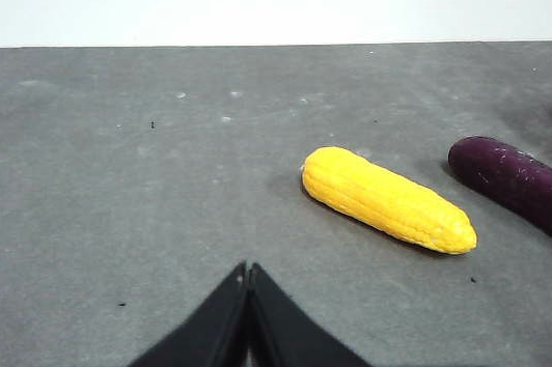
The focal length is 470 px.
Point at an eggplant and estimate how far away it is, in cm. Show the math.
Pixel: (515, 182)
Edges: (504, 208), (534, 159)
Span in pixels = sqrt((534 - 504)**2 + (208 - 159)**2) = 57 px
True span ~ 4.3 cm
Distance from the camera = focal length * true span / span in pixels = 470 * 4.3 / 57 = 35.5 cm
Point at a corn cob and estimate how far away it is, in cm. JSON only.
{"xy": [387, 199], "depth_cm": 32.4}
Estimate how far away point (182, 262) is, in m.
0.308
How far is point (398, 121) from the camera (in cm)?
50.2
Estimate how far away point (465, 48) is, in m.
0.729
